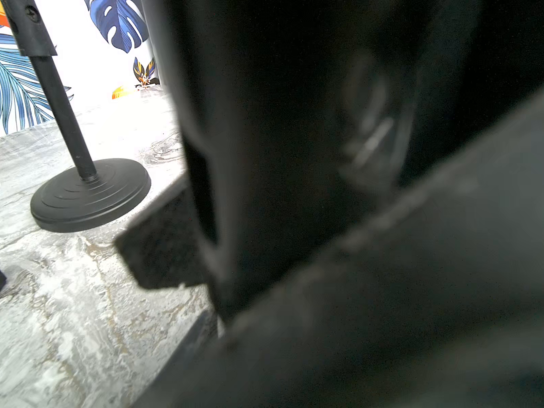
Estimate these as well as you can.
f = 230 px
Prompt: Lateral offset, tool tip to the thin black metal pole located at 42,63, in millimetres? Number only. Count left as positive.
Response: +190

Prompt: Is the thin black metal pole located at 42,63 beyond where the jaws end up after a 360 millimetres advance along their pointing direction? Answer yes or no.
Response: No.

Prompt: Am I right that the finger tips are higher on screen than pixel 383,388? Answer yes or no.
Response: Yes.

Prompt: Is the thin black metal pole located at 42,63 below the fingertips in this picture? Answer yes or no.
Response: No.

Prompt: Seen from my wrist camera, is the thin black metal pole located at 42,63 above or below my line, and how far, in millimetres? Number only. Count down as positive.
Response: -93

